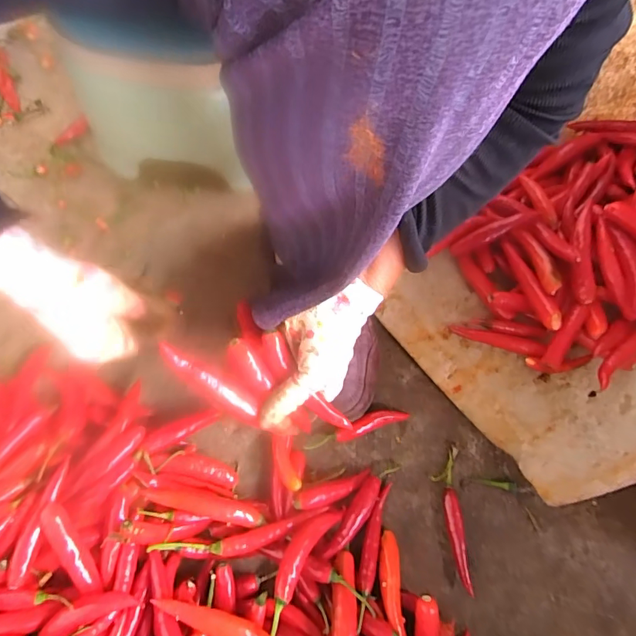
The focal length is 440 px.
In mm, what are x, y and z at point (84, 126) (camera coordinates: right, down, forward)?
(-294, -241, 552)

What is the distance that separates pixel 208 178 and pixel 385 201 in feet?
1.32

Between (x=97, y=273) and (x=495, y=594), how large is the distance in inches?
18.03

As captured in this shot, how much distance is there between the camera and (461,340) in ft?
1.63

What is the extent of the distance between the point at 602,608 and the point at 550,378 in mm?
221

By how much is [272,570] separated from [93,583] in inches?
6.14

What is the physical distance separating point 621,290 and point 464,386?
185mm

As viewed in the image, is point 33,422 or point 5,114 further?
point 5,114

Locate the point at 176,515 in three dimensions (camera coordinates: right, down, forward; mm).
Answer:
(-129, 179, 398)

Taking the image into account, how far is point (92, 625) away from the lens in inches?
13.26

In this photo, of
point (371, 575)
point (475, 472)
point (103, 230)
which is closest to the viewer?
point (371, 575)

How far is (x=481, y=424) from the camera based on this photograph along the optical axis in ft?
1.51

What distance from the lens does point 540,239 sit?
0.49m

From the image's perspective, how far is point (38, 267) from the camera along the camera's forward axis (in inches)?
11.36

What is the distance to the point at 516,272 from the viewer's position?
48.9 centimetres

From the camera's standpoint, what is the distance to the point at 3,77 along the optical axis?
0.57 m

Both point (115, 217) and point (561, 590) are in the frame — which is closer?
point (561, 590)

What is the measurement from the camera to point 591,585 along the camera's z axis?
0.43m

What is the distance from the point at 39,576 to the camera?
35.8cm

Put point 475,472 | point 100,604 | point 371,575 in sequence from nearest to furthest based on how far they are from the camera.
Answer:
point 100,604
point 371,575
point 475,472

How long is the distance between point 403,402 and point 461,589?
184mm

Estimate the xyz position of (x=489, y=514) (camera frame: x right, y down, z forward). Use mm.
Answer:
(174, 200, 450)

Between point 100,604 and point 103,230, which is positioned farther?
point 103,230
